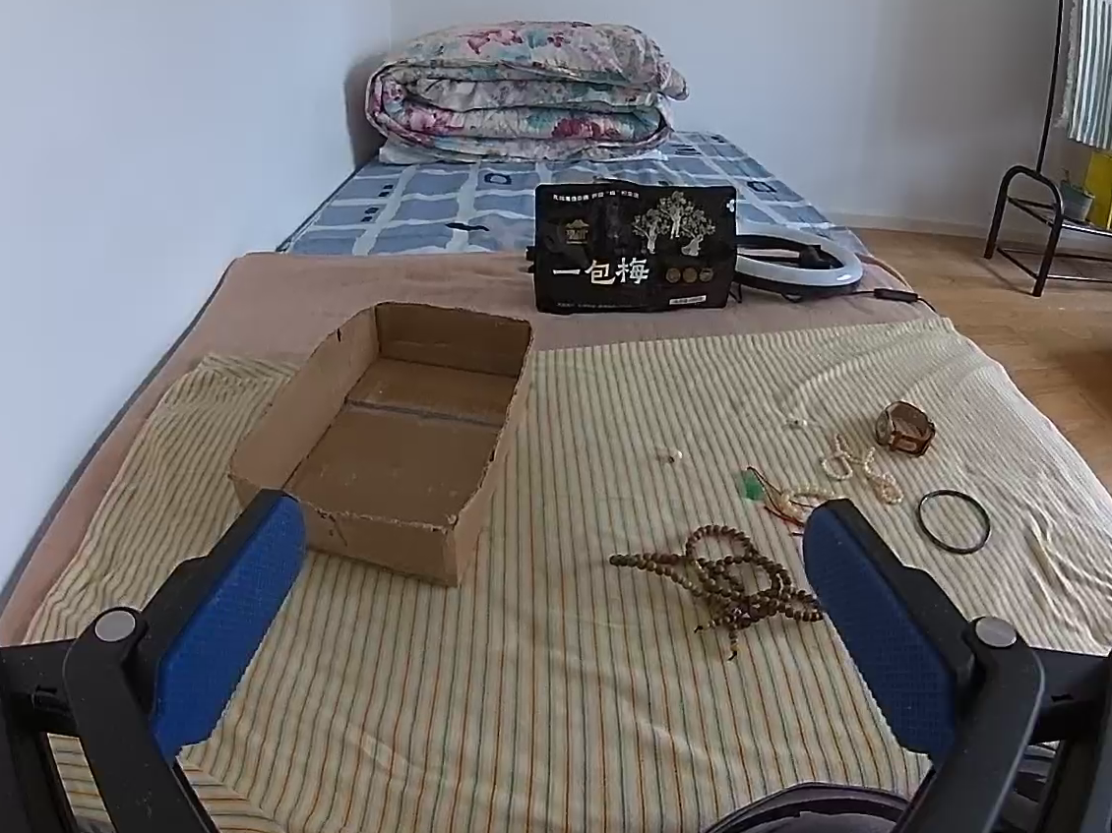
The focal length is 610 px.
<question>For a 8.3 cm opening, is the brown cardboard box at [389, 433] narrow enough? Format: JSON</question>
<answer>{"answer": false}</answer>
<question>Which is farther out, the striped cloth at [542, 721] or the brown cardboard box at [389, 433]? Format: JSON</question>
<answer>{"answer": "brown cardboard box"}</answer>
